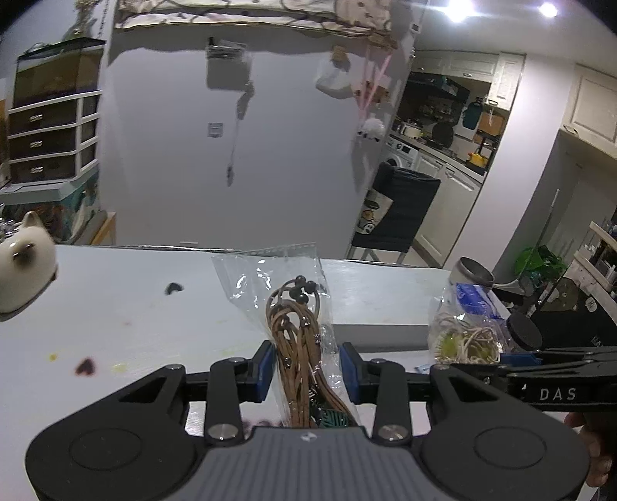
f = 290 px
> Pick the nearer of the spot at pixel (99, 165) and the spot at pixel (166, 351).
It's the spot at pixel (166, 351).
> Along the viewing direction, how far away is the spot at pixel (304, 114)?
93.3cm.
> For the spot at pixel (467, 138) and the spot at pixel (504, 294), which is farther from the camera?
I think the spot at pixel (467, 138).
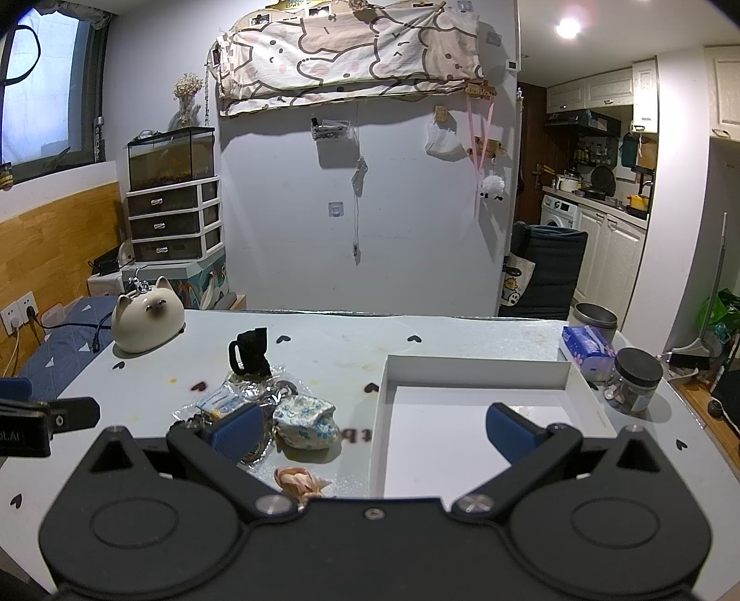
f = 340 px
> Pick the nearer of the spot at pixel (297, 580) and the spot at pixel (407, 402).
It's the spot at pixel (297, 580).
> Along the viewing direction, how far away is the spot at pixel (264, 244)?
131.1cm.
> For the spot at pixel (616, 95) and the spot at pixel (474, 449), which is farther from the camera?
I think the spot at pixel (616, 95).
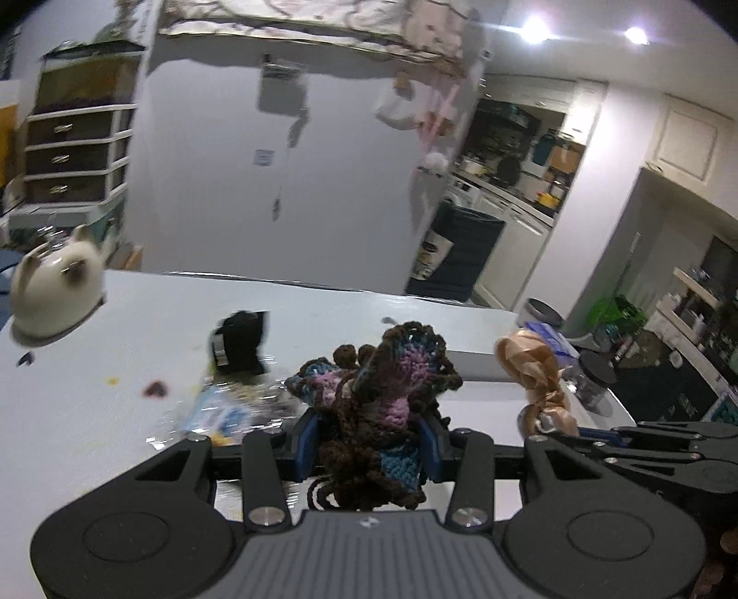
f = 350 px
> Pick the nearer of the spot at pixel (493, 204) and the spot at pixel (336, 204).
It's the spot at pixel (336, 204).
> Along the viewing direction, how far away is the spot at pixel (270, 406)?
34.8cm.
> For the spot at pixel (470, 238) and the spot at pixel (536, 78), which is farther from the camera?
I think the spot at pixel (536, 78).
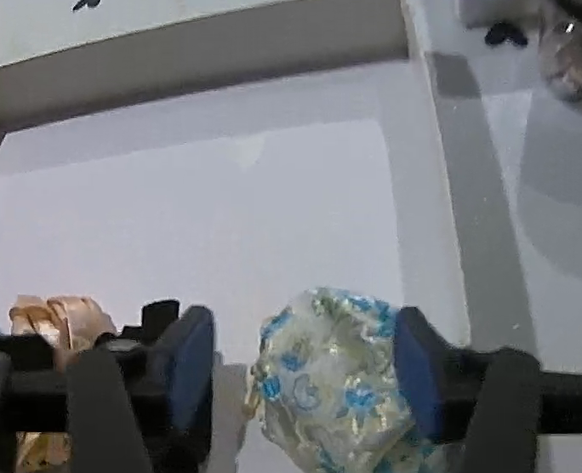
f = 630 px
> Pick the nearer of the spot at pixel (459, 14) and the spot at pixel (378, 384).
It's the spot at pixel (378, 384).
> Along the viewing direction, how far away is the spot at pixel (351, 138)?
34.4cm.
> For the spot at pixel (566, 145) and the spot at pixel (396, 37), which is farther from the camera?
I think the spot at pixel (396, 37).
